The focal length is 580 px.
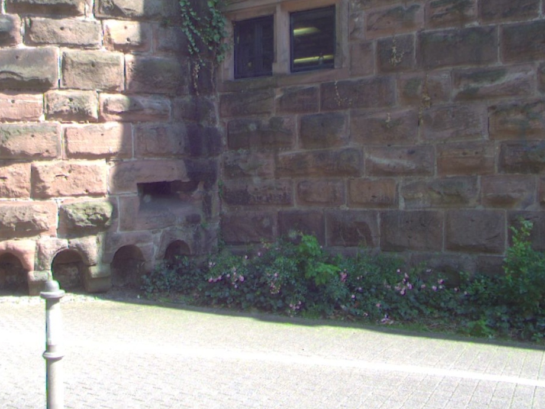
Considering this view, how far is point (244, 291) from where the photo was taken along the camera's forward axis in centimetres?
664

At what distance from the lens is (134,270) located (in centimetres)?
748

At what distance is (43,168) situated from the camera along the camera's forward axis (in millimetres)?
6527

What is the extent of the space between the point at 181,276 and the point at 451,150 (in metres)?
3.67

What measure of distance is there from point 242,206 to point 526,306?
3750mm

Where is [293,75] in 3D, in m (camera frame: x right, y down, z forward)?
(0.26, -1.65, 7.79)

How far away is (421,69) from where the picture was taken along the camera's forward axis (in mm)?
6955

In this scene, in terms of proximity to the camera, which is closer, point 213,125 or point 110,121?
point 110,121

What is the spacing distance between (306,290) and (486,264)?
2.03 metres

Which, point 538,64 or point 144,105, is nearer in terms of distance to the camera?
point 538,64

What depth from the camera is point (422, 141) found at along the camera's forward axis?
7021 millimetres

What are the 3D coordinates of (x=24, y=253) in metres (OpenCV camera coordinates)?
(-2.89, 0.55, 6.49)

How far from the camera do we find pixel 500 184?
6.66 meters

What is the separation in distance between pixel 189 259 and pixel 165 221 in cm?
67

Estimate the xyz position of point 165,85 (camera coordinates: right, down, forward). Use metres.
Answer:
(-1.36, -1.45, 7.26)

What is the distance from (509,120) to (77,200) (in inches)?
194

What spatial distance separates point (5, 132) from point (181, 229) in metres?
2.47

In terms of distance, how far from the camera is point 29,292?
6.70m

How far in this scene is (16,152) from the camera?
642cm

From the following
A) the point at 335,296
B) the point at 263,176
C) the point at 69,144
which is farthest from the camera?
the point at 263,176

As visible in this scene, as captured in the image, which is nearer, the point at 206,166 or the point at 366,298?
the point at 366,298

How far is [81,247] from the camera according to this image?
675cm

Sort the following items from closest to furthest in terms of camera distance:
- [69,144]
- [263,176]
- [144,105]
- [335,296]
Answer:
[335,296], [69,144], [144,105], [263,176]
